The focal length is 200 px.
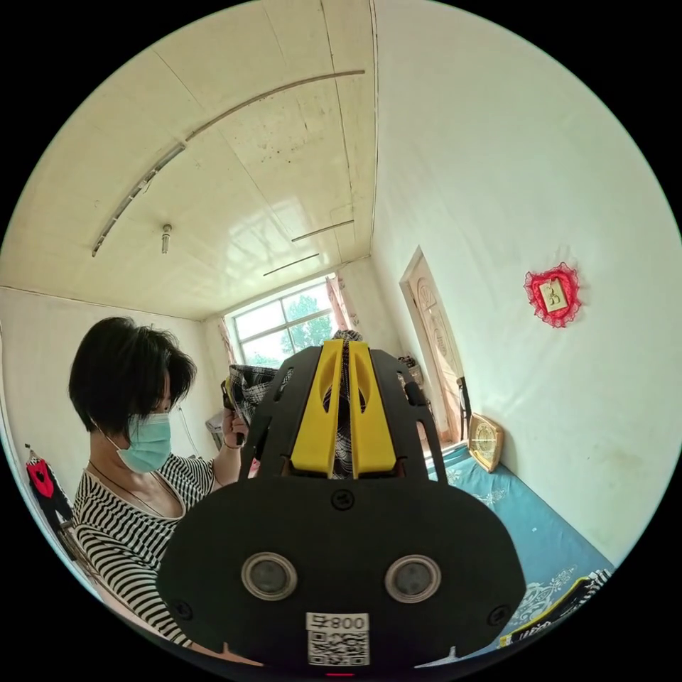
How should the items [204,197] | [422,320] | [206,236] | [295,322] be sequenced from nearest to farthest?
[204,197] → [206,236] → [422,320] → [295,322]

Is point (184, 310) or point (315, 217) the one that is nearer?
point (315, 217)

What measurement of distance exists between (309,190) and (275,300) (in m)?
2.785

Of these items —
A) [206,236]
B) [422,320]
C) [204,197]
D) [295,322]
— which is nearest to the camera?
[204,197]

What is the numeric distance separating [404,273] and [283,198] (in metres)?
1.648

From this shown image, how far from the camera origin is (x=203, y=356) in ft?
12.807

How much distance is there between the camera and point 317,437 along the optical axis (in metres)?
0.067

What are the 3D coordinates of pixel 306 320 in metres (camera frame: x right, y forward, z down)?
(-0.740, 4.069, -0.547)

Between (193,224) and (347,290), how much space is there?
112.29 inches

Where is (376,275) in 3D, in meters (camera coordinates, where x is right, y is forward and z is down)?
(0.675, 3.766, -1.407)

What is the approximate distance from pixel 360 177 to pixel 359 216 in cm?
74.4

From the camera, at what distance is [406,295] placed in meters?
2.554

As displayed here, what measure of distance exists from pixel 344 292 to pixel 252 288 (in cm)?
183.3

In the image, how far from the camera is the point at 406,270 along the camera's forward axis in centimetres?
220.2

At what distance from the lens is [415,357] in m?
3.010

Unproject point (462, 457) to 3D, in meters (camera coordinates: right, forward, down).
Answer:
(0.954, 1.257, 0.879)

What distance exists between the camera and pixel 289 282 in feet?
13.020

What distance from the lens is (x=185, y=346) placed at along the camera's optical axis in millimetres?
3423

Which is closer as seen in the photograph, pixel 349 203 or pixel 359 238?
pixel 349 203

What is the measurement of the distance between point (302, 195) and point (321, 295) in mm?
2347

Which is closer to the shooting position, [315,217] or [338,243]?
[315,217]

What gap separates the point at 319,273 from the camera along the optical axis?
12.820ft

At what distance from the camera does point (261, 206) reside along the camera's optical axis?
169.4cm
